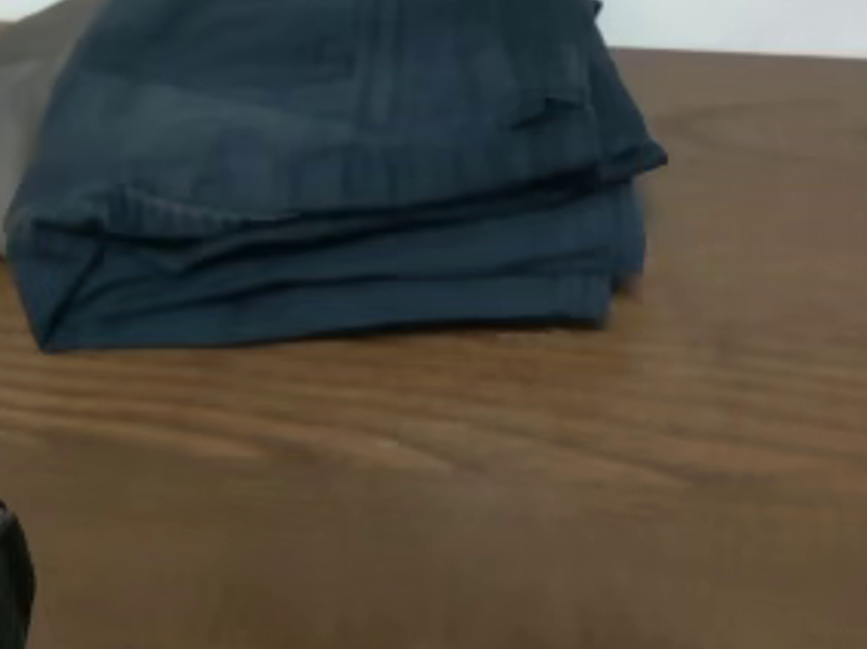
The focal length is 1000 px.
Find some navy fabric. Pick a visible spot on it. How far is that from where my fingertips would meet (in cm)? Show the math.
Where the fingertips would meet: pixel (493, 550), depth ≈ 9.5 cm
Navy fabric: pixel (344, 151), depth ≈ 38.4 cm
Ahead = object depth - fingertip depth = 38.4 - 9.5 = 28.9 cm
Right of the fingertips ≈ -6.0 cm
Down from the fingertips ≈ -5.2 cm
Total distance = √(ahead² + right² + down²) = √(28.9² + (-6.0)² + (-5.2)²) = 30.0 cm
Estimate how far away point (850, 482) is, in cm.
31.9
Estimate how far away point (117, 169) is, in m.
0.370
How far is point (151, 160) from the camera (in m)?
0.373
